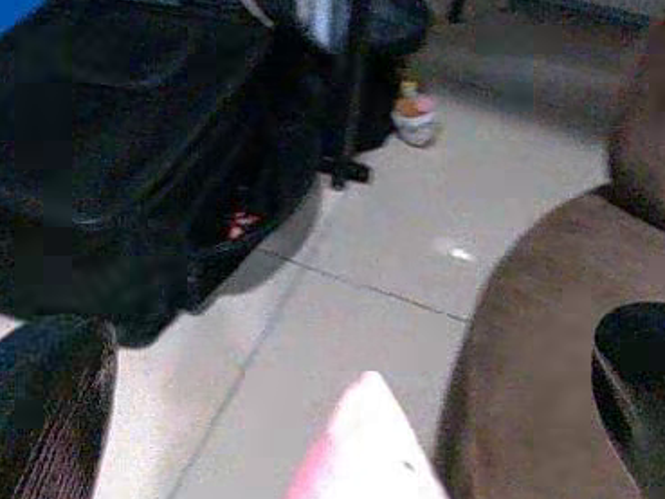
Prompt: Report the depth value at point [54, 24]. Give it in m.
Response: 1.060 m

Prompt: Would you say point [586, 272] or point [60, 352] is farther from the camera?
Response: Point [586, 272]

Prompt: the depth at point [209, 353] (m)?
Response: 0.945 m

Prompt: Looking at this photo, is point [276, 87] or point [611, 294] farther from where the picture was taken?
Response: Point [276, 87]

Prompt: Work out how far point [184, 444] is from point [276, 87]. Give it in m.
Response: 0.540 m

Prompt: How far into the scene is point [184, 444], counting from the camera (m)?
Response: 0.858 m

